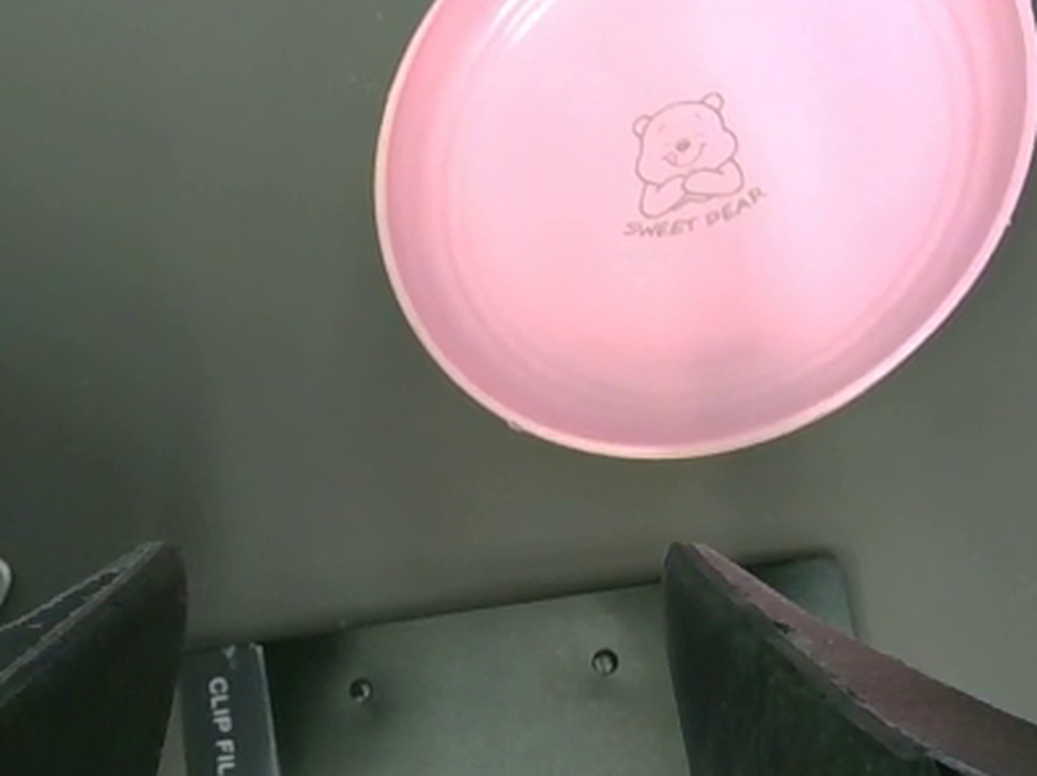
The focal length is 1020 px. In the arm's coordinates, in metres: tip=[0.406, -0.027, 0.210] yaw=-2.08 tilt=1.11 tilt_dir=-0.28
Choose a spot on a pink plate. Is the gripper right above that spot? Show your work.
Pink plate: pixel (712, 115)
Where the gripper would land: (681, 592)
Offset right in the image ≈ 0.020 m
Offset up in the image ≈ 0.146 m
Image right, in the arm's axes = (cos(yaw), sin(yaw)) = (cos(-2.08), sin(-2.08)) = (-0.487, -0.873)
Image up, in the arm's axes = (-sin(yaw), cos(yaw)) = (0.873, -0.487)
Move = offset right × image right + offset up × image up = 0.020 × (-0.487, -0.873) + 0.146 × (0.873, -0.487) = (0.118, -0.089) m
New position = tip + move = (0.406, -0.027) + (0.118, -0.089) = (0.524, -0.116) m
Length of the move = √(0.118² + (-0.089)²) = 0.148 m
Lined up (within 0.02 m)? 0.148 ≥ 0.02, so no
